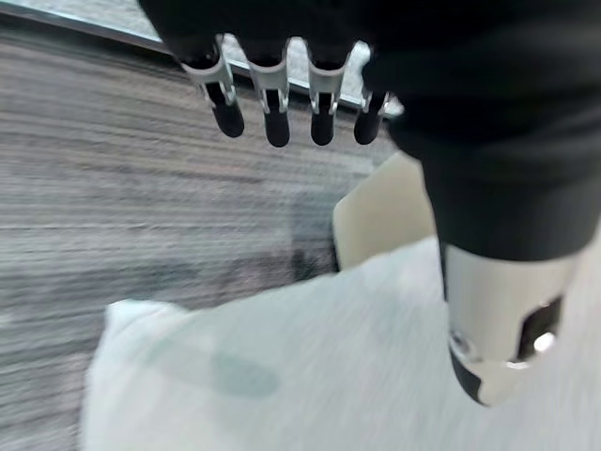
* **range delta the spot at pixel column 164, row 259 minus the spot at pixel column 479, row 409 (metres):** 0.44
* **front-most of the spot at pixel column 34, row 331, the spot at pixel column 212, row 175:** spot at pixel column 34, row 331
* **camera-to-spot at pixel column 35, row 134 distance (metres):** 0.51
